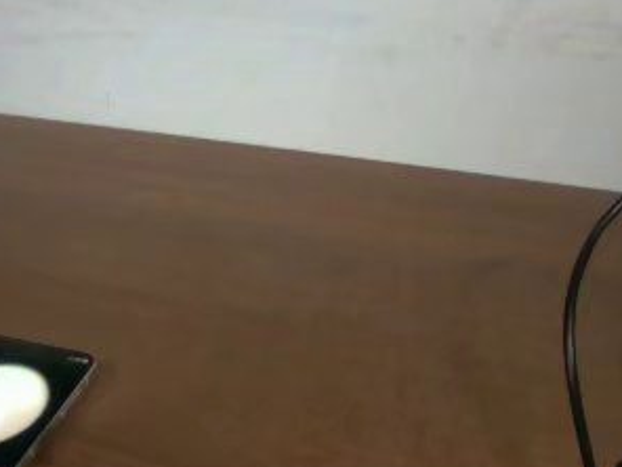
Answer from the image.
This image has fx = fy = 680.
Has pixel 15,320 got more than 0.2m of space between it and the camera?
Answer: yes
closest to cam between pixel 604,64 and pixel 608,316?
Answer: Comparing pixel 604,64 and pixel 608,316, the smaller distance from the camera belongs to pixel 608,316.
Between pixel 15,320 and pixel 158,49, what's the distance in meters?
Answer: Measured point to point, pixel 15,320 and pixel 158,49 are 0.320m apart.
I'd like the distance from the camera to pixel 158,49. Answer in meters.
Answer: Seen from the camera, pixel 158,49 lies at a depth of 0.627m.
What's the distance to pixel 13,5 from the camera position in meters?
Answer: Looking through the camera, pixel 13,5 is about 0.638m away.
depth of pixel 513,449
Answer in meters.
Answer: The range from the camera to pixel 513,449 is 0.334m.
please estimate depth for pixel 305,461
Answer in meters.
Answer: From the lens, pixel 305,461 is about 0.319m away.
